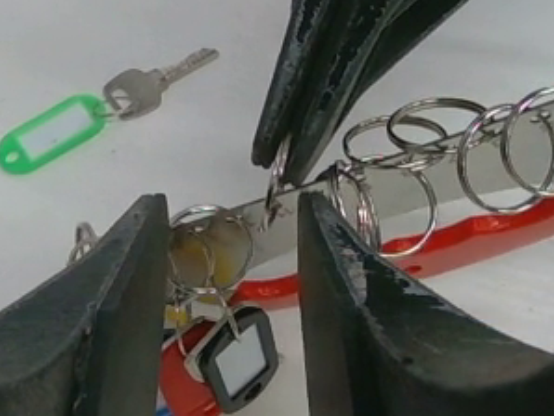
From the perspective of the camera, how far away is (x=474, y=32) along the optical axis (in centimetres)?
31.8

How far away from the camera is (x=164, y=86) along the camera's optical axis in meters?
0.307

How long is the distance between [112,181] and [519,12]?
19.5cm

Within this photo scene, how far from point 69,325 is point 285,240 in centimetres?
8.2

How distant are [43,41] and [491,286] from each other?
21.8 centimetres

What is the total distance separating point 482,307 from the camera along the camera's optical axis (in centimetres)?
25.3

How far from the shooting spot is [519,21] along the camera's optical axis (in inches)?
12.63

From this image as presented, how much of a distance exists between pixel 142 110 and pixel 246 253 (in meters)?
0.155

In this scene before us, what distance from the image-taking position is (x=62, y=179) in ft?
0.932

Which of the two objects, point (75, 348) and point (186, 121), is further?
point (186, 121)

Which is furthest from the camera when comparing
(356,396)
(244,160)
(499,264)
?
(244,160)

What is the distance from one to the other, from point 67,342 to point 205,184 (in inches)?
8.09

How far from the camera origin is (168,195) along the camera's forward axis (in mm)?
279

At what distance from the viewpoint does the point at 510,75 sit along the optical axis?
0.999 ft

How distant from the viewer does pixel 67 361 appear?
0.236 feet

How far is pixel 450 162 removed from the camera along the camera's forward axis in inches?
6.07

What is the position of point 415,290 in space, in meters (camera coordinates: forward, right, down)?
(0.096, 0.018, 0.010)

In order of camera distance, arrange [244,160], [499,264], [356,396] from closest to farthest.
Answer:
[356,396] < [499,264] < [244,160]

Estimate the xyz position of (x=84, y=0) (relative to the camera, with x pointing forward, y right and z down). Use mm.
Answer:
(336, -93, -100)

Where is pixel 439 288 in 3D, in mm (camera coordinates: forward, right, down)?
(256, 55, 27)

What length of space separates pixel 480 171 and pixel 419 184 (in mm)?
13

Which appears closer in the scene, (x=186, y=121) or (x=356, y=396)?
(x=356, y=396)
